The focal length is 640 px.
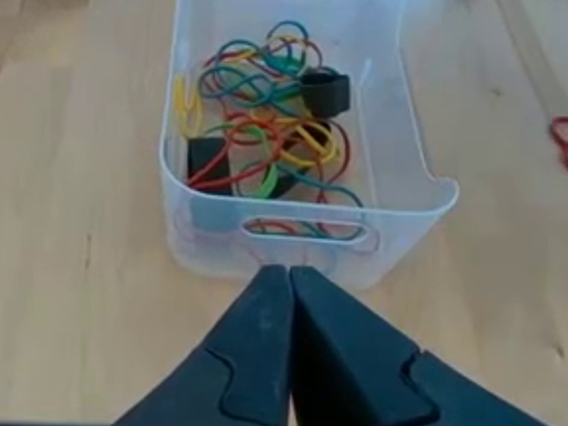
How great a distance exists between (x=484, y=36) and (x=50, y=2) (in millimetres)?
335

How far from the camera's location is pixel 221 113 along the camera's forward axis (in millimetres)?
408

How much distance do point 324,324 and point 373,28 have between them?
443 millimetres

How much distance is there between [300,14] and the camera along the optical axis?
0.442 m

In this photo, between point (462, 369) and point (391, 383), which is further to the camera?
point (462, 369)

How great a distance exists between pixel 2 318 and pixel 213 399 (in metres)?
0.274

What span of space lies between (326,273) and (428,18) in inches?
10.61

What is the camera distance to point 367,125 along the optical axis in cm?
43.1

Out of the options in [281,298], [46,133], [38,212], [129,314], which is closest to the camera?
[281,298]

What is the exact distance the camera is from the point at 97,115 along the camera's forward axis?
391mm

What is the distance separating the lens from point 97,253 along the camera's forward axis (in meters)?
0.333

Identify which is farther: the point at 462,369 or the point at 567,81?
the point at 567,81

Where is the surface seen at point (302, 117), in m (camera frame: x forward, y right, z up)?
(0.410, 0.011, 0.061)

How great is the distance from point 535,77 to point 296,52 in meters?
0.183

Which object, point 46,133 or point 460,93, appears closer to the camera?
point 46,133

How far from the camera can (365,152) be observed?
0.415m

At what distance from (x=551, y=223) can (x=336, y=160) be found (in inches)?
5.35

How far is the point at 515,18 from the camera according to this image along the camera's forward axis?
1.773ft

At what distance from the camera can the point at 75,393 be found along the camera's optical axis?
0.288 metres

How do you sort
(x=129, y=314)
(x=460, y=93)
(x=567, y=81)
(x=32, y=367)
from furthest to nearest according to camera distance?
(x=567, y=81) → (x=460, y=93) → (x=129, y=314) → (x=32, y=367)

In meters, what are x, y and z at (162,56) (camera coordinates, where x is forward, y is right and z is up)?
(0.434, -0.085, 0.109)

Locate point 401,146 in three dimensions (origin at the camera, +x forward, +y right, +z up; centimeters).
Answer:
(42.5, 7.5, 4.3)

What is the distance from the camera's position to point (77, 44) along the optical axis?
0.426 metres
